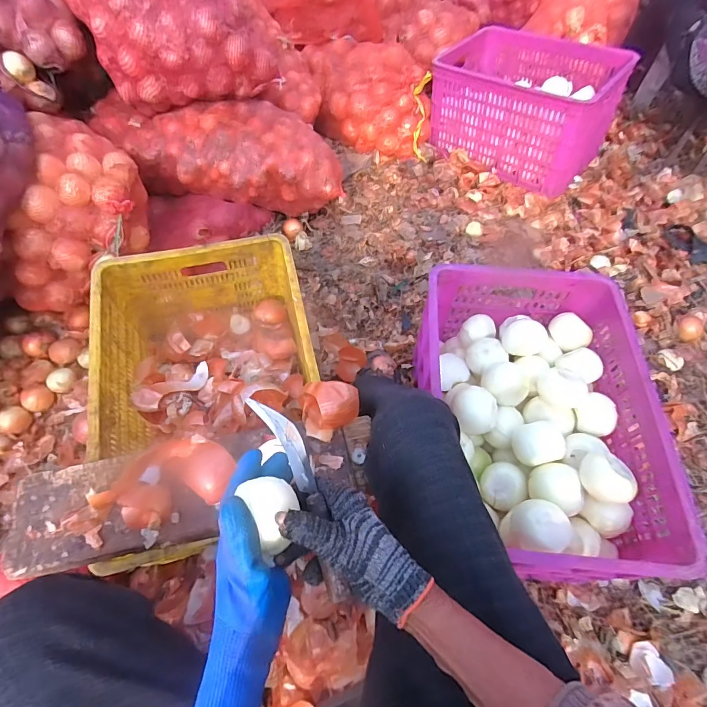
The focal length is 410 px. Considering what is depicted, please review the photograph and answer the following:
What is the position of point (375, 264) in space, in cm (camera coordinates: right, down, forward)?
(6.4, -26.3, 120.9)

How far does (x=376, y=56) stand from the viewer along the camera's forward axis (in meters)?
1.30

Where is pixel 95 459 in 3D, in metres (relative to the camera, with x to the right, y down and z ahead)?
(-0.362, 0.149, 0.574)

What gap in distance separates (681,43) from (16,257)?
5.757 ft

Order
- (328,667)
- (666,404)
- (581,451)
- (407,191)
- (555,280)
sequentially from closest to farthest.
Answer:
1. (328,667)
2. (581,451)
3. (555,280)
4. (666,404)
5. (407,191)

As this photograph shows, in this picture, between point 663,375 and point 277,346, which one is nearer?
point 277,346

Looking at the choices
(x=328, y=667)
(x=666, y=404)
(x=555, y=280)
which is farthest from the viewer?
(x=666, y=404)

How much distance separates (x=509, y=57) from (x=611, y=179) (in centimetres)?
57.3

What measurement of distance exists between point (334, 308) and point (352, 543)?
0.76 m

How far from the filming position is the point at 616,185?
1.20 metres

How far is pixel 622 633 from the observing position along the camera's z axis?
2.402 feet

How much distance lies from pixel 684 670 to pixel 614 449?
1.231 feet

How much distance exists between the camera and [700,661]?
0.72 metres

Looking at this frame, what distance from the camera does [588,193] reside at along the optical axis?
4.002 ft

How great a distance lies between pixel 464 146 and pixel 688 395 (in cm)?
96.4

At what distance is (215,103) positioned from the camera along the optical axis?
1082 millimetres

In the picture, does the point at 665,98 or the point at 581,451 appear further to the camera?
the point at 665,98

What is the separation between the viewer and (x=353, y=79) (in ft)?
4.32

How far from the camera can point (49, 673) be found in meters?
0.33

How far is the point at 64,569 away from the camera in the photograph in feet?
1.61

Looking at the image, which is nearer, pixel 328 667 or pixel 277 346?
pixel 328 667

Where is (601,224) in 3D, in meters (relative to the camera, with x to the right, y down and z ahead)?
(0.715, -0.372, 1.178)

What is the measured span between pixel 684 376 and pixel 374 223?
2.969 feet
